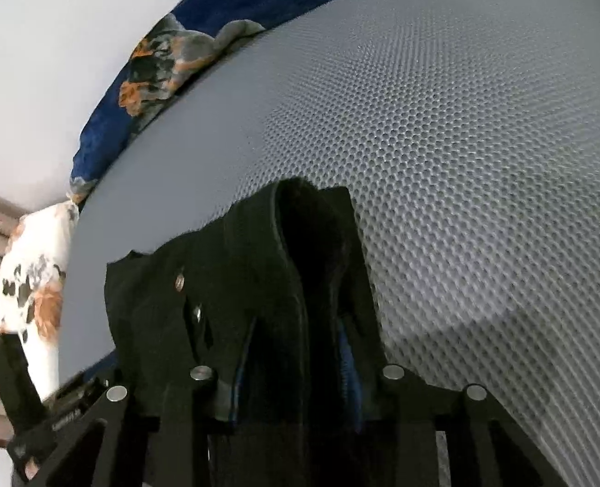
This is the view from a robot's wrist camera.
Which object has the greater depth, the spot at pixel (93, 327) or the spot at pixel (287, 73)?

The spot at pixel (93, 327).

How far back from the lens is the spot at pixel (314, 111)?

21.6 cm.

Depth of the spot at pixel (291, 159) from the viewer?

21.0 cm.

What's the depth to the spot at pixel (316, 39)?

25.3 cm.

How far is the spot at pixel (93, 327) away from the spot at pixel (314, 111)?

43.3 cm.

